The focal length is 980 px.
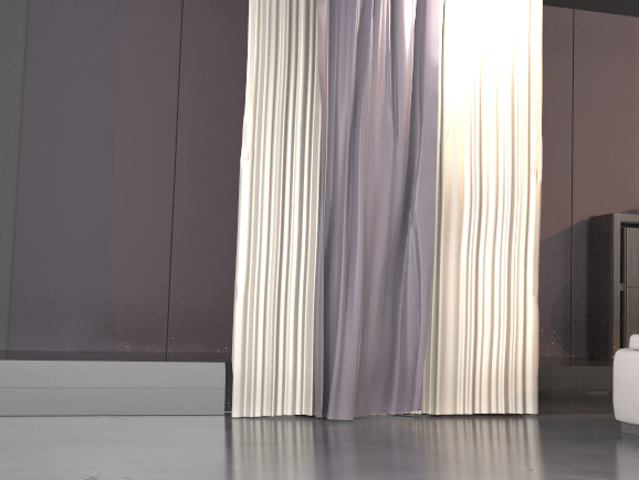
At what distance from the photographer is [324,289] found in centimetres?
561

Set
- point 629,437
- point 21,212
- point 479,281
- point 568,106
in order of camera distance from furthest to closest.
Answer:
point 568,106
point 21,212
point 479,281
point 629,437

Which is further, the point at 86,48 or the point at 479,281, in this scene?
the point at 86,48

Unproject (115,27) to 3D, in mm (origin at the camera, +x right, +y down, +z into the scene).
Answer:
(-1374, -1438, 6667)

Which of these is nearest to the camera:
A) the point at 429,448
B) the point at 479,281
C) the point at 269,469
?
the point at 269,469

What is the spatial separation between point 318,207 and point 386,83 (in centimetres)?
83

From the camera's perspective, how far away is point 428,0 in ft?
19.0

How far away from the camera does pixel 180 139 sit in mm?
6724

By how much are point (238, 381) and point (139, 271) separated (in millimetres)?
1414

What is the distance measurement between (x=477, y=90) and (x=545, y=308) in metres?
2.07

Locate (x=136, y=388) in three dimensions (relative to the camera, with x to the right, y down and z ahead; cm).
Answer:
(-102, 83, 558)

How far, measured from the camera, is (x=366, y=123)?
18.5ft

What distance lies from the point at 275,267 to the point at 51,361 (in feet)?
4.37

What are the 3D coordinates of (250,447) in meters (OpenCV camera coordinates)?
(-0.31, 0.92, 4.41)

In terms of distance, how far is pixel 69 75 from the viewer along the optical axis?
6.57 m

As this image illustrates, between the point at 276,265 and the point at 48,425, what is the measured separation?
1.49 m

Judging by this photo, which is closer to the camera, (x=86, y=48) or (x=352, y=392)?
(x=352, y=392)

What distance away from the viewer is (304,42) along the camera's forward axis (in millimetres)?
5762

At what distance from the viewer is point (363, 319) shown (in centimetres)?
561

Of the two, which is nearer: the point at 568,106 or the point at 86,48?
the point at 86,48

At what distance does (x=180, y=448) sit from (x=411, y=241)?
6.63ft

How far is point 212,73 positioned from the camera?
6.80m

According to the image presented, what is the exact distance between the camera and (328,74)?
5681 millimetres
